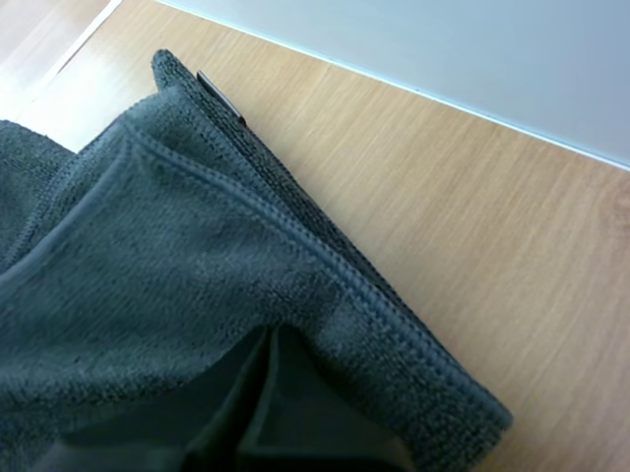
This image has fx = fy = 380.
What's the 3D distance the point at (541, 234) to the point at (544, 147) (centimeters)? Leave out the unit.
3.0
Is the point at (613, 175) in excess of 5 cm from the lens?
Yes.
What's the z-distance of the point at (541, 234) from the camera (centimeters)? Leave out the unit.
11.2
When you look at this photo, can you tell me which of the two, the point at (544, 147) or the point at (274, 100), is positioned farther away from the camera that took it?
point at (274, 100)
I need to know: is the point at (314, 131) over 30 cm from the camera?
No.
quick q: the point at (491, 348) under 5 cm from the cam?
No.
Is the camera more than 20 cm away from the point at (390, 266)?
No.
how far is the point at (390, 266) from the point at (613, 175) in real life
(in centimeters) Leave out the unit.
7.0
